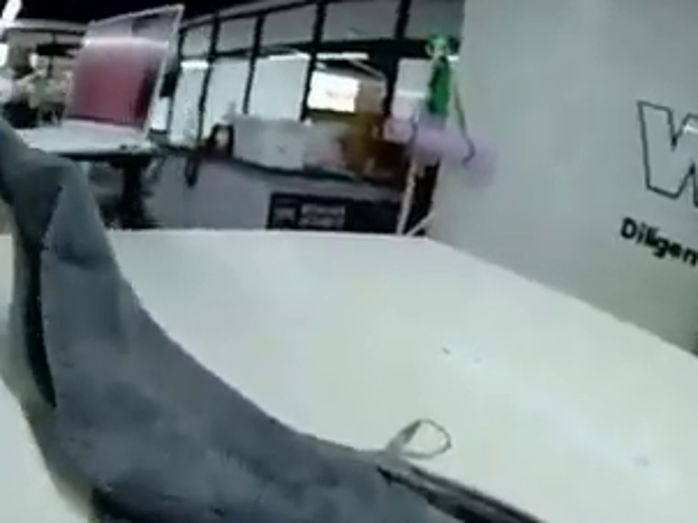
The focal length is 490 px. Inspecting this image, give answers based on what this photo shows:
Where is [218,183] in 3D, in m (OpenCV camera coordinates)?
(-0.688, -0.425, 2.548)

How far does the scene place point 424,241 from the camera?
115.0cm

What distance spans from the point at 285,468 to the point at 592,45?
2.856 meters

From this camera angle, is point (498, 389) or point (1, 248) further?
point (1, 248)

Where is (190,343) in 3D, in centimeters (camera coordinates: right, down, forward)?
(-12.7, 6.6, 37.7)

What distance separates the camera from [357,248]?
35.34 inches

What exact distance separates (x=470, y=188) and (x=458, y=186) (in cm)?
7.3

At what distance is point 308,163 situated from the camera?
2.619 metres

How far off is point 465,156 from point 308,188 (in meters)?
0.833

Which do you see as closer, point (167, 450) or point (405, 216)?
point (167, 450)

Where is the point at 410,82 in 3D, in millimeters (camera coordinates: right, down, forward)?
(537, -1477, 3849)

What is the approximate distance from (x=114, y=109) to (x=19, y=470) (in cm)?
74.3

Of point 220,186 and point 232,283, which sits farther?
point 220,186

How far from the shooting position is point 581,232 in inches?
97.73

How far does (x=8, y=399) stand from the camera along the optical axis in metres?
0.239

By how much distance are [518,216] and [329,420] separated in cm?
259.2

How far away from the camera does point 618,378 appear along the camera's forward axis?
1.775 ft

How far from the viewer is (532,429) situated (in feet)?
1.198

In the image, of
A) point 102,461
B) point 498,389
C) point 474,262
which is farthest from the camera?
point 474,262

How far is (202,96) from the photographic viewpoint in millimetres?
5830

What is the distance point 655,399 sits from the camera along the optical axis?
501 millimetres

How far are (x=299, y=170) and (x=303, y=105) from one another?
8.039ft

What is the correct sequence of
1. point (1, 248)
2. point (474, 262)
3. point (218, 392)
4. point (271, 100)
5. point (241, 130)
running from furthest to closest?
point (271, 100) → point (241, 130) → point (474, 262) → point (1, 248) → point (218, 392)
